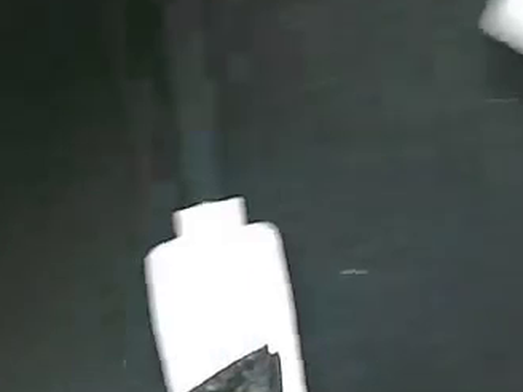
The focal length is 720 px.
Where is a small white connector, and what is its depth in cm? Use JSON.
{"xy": [222, 308], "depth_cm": 19.2}
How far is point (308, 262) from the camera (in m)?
0.20
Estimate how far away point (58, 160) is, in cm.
18.4
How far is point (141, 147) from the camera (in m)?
0.19
